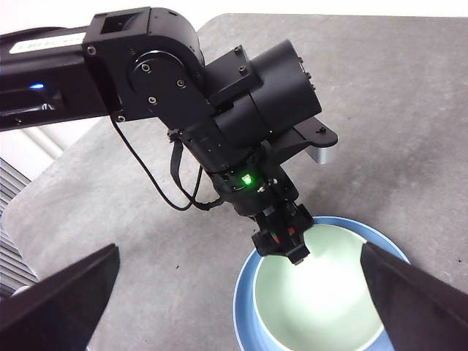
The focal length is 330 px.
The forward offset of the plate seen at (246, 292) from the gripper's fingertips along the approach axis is 212 millimeters.
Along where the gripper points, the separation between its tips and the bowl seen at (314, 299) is 187 millimeters.
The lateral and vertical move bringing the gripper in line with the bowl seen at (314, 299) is 81 millimeters right and 189 millimeters down.
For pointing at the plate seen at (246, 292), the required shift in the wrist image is down.
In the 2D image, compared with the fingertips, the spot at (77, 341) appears lower.
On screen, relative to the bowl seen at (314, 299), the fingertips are higher.
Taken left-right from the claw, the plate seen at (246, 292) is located 7 millimeters right.
